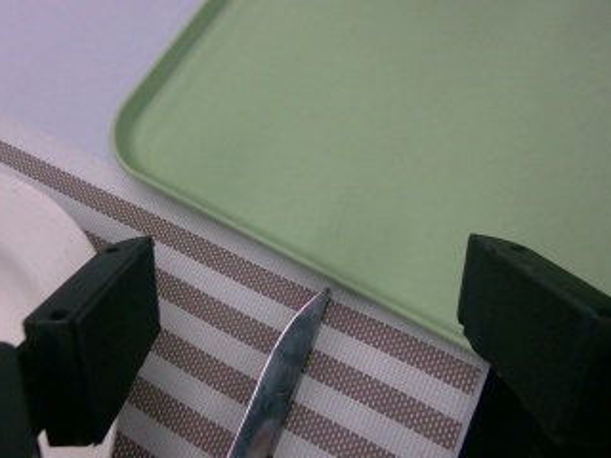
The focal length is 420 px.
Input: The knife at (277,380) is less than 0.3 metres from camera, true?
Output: yes
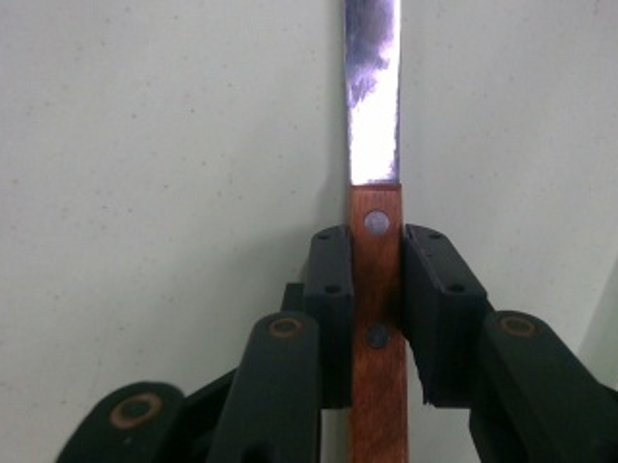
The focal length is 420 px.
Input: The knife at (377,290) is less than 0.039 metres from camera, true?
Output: no
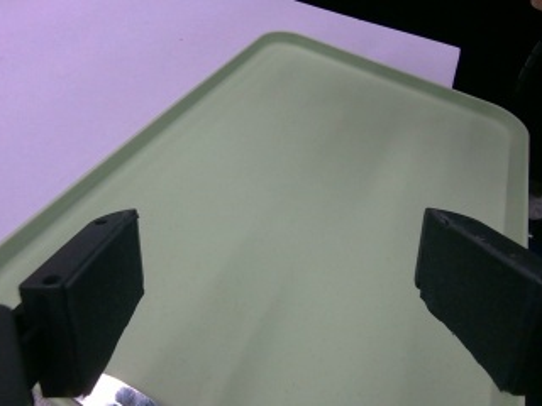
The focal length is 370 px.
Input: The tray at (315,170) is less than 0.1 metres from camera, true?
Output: no
